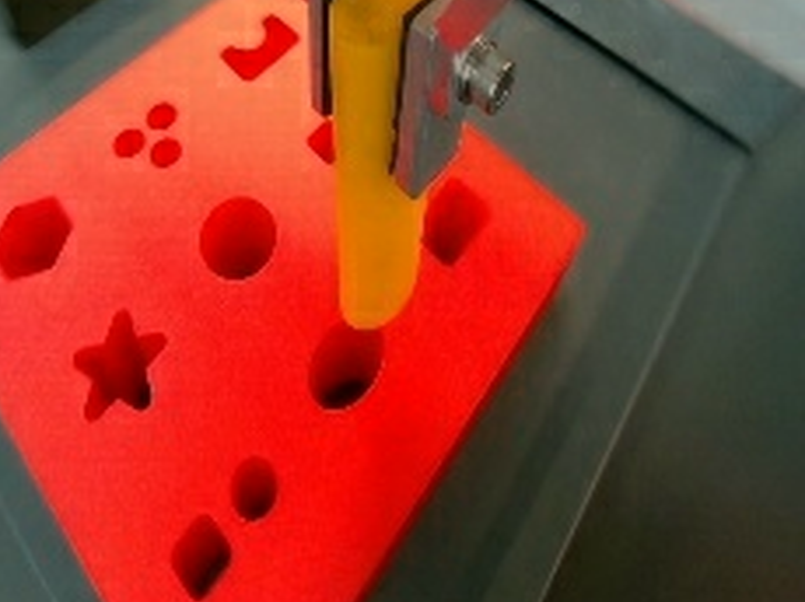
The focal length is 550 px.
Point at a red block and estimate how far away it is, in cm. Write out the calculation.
Location: (159, 334)
Endpoints: (95, 95), (415, 516)
Size in the image = √((415 − 95)² + (516 − 95)²) = 529 px
True size ≈ 22.6 cm
Depth = focal length × true size ÷ size in the image = 550 × 22.6 ÷ 529 = 23.5 cm
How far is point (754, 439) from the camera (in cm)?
19.2
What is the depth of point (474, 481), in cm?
25.8
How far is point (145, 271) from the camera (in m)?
0.246
